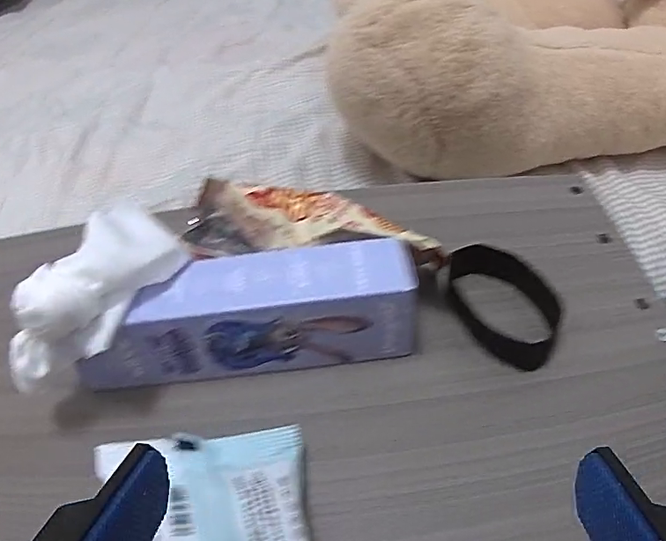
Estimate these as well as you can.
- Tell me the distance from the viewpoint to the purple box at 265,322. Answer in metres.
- 0.211 metres
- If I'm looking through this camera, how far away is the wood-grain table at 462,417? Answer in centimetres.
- 21.3 centimetres
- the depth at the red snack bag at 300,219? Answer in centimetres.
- 25.0 centimetres
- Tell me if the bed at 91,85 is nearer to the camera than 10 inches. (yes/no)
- No
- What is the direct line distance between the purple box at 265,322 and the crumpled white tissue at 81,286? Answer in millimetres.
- 74 millimetres
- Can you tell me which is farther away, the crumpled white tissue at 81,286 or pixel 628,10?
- Pixel 628,10
